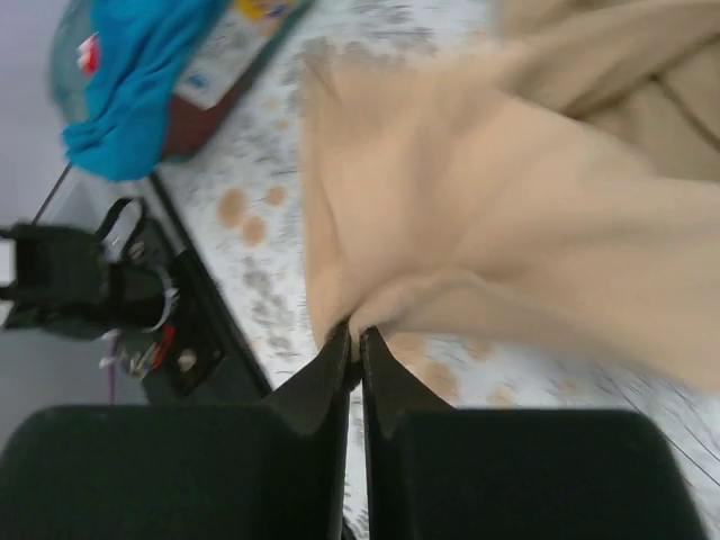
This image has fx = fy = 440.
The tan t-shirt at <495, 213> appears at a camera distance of 220 mm.
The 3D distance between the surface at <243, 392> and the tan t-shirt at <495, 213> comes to 265 mm.
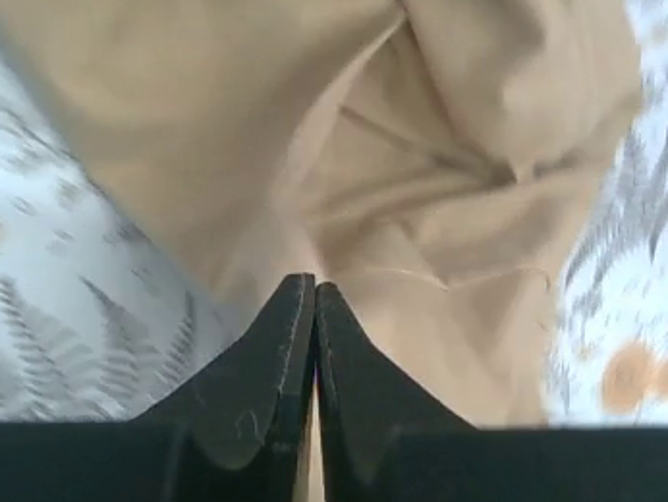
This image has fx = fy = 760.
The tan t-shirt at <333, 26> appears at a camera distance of 280 mm.
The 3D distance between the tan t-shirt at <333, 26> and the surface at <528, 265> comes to 146 mm.
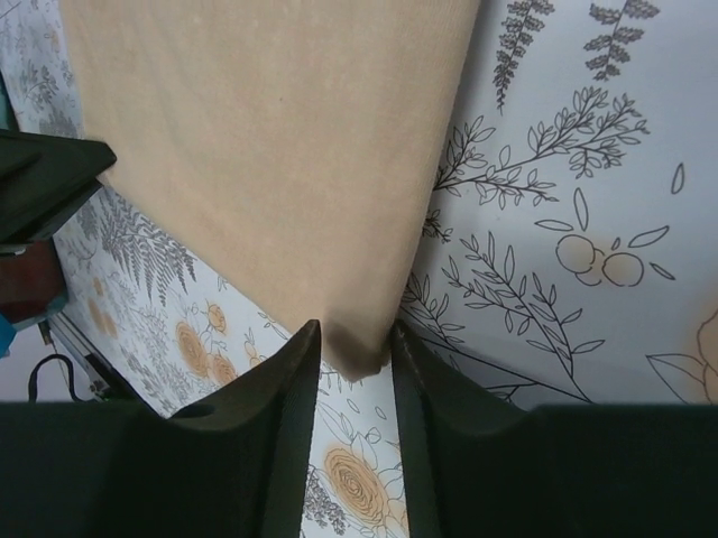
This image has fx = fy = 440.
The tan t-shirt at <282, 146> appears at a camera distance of 147 mm.
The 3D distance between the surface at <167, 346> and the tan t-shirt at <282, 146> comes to 229 mm.
